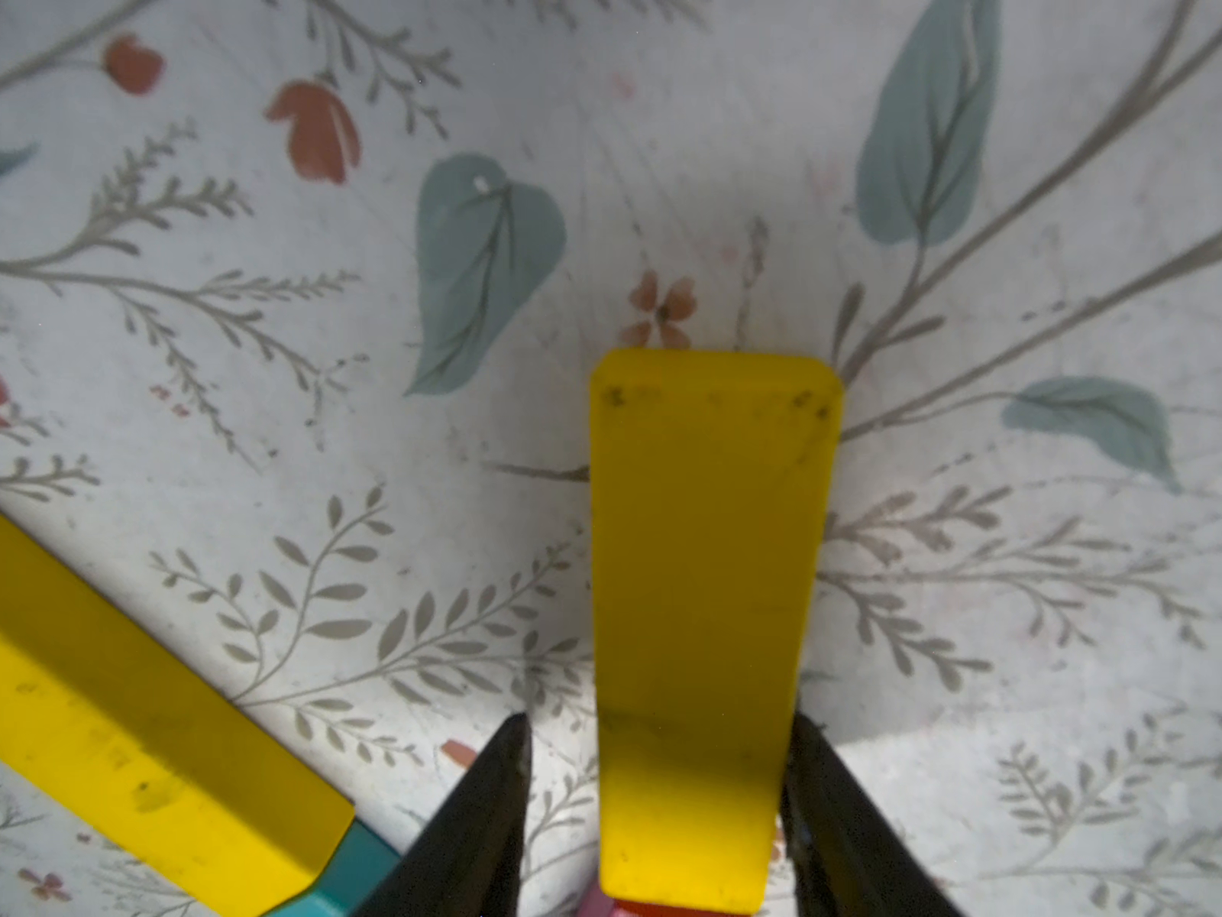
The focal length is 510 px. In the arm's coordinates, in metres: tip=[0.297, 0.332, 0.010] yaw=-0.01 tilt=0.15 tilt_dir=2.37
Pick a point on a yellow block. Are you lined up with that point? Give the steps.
Yellow block: pixel (713, 616)
Going straight down, the gripper lands at: (668, 743)
Offset right in the picture ~ 0.008 m
Offset up in the picture ~ 0.034 m
Picture right, in the arm's axes = (cos(yaw), sin(yaw)) = (cos(-0.01), sin(-0.01)) = (1.000, -0.010)
Picture up, in the arm's axes = (-sin(yaw), cos(yaw)) = (0.010, 1.000)
Move = offset right * picture right + offset up * picture up = 0.008 * (1.000, -0.010) + 0.034 * (0.010, 1.000) = (0.008, 0.034) m
New position = tip + move = (0.297, 0.332) + (0.008, 0.034) = (0.305, 0.366) m
Distance to move = sqrt(0.008**2 + 0.034**2) = 0.035 m
Lined up (within 0.02 m)? 0.035 >= 0.02, so no
